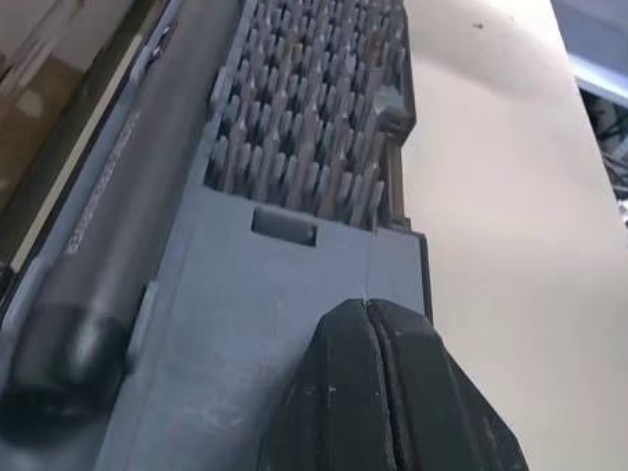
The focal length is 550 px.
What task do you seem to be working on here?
I seem to be handling a tool set, perhaps to pick out a part from its grey case.
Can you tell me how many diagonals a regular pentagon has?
A regular pentagon has five diagonals.
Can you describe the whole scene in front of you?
A grey plastic case lies on a pale surface, with rows of small metal pieces held in slots and a long dark cylindrical handle along one side. My dark gripper reaches in from the bottom of the view. Some brownish material shows at the top left, and cables can be seen past the surface on the right.
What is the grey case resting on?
The grey case is resting on a pale, smooth surface.
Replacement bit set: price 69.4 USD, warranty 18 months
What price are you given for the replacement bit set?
The replacement bit set is priced at 69.4 USD.
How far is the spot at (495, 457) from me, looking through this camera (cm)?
5.9 centimetres
